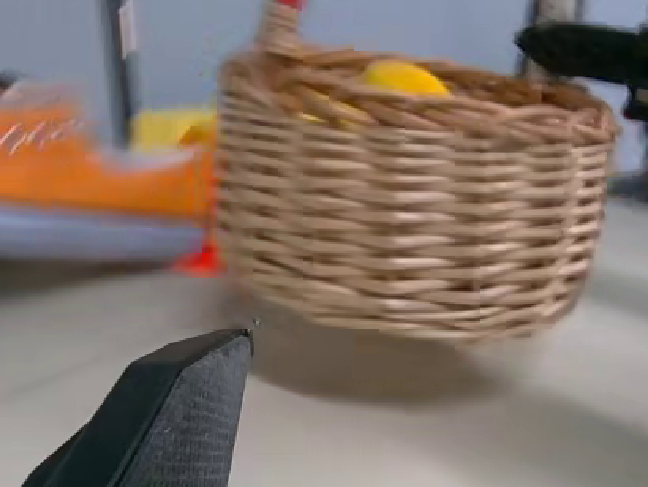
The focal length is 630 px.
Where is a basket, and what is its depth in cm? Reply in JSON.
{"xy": [395, 212], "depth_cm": 24.3}
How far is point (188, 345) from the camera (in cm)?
8.8
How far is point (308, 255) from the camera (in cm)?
26.1
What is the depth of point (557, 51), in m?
0.332
